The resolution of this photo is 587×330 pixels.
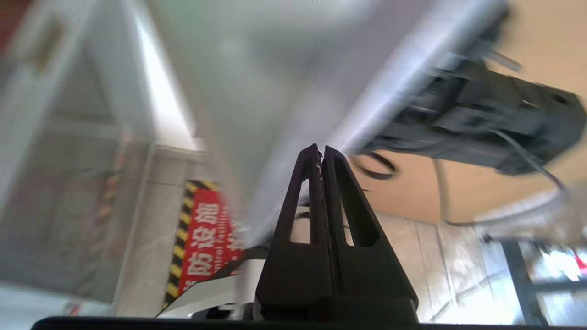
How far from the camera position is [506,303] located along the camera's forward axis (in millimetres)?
1878

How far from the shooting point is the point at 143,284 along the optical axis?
116.3 cm

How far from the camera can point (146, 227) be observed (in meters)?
1.26

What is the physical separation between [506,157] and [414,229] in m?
1.57

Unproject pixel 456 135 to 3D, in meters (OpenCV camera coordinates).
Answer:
(0.184, -0.038, 0.334)

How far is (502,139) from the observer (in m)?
0.36

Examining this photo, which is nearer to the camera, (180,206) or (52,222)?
(52,222)

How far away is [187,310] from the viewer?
0.92 meters

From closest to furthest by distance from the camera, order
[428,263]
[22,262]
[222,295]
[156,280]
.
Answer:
[22,262] < [222,295] < [156,280] < [428,263]

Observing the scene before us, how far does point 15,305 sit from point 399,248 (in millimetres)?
1670

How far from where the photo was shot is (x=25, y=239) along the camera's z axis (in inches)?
16.56

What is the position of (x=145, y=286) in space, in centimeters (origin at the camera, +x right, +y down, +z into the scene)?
(-58.6, 45.9, 116.2)

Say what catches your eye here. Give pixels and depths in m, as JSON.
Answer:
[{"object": "red sign", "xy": [207, 238], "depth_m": 1.331}]

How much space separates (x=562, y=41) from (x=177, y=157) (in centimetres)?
141.2

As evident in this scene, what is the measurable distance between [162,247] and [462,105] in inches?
49.89

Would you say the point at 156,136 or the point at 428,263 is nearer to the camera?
the point at 156,136

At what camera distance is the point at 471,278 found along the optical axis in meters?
1.87

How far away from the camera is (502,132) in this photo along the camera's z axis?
34.1 cm
